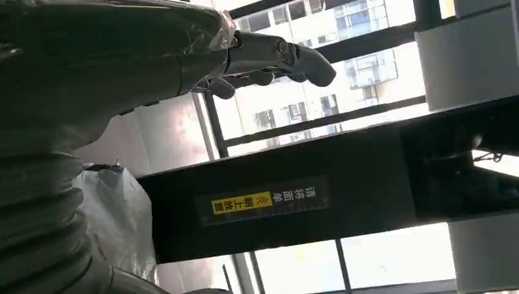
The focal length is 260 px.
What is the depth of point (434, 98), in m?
1.822
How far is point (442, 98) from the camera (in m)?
1.804
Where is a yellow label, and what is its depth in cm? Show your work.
Location: (258, 200)
Edges: (212, 208), (271, 198)
Span in pixels = √((271 - 212)² + (208 - 198)²) = 60 px
Physical span ≈ 9.2 cm
Distance = focal length × physical span / span in pixels = 260 × 9.2 / 60 = 39.9 cm
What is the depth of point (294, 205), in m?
0.372
